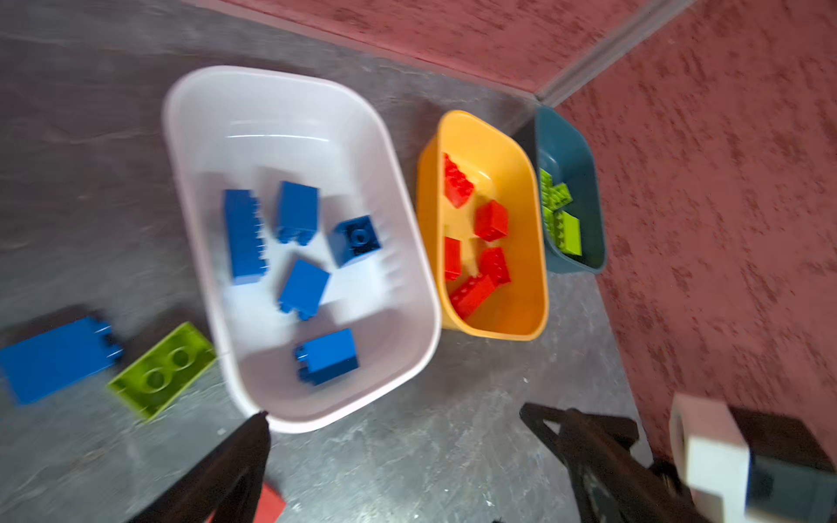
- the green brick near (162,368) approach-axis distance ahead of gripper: 8.0 centimetres.
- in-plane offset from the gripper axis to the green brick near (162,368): Left by 16.0 centimetres and down by 5.5 centimetres.
